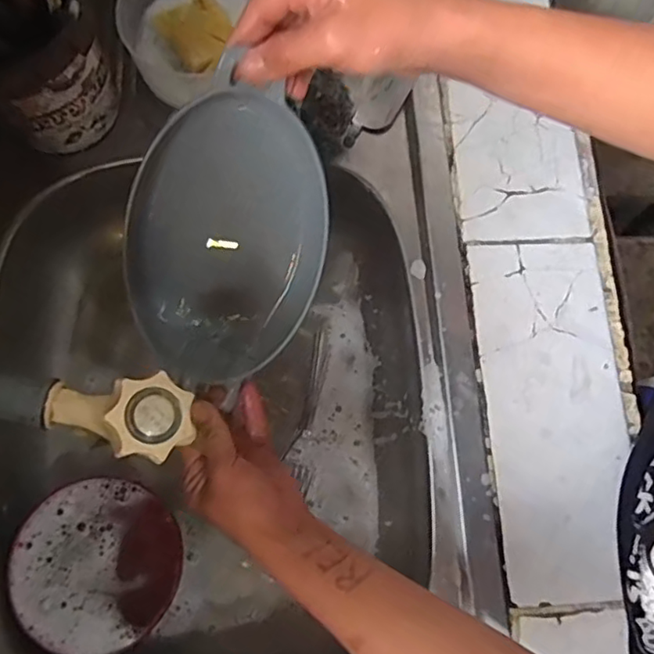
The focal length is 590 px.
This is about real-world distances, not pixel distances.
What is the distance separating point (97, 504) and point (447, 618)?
314 millimetres

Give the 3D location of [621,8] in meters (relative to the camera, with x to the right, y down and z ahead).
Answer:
(0.533, -0.577, 1.070)

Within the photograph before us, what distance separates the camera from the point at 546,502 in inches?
18.84

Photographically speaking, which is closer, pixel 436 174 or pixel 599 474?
pixel 599 474

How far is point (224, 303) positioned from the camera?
1.494 feet

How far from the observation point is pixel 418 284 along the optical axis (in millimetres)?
527

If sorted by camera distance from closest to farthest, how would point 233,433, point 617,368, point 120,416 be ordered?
point 120,416 → point 233,433 → point 617,368

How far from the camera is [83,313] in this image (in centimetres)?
62.3

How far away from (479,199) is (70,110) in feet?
1.207

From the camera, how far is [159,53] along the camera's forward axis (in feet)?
1.841

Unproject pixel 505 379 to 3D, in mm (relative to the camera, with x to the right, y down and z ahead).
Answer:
(151, 44, 502)

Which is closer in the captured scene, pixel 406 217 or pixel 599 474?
pixel 599 474

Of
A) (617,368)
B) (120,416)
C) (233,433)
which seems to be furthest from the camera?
(617,368)

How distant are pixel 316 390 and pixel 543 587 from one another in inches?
10.57

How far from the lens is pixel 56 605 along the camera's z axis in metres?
0.491

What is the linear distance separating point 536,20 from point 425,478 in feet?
1.140

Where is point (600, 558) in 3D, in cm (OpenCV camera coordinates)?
(21.5, 18.1, 46.9)

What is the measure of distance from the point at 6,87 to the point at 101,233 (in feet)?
0.595

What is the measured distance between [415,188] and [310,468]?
0.288m

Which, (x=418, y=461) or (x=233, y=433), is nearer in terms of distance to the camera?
(x=233, y=433)

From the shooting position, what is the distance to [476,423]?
490mm

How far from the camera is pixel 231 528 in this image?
419mm

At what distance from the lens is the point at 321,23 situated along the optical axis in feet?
1.033
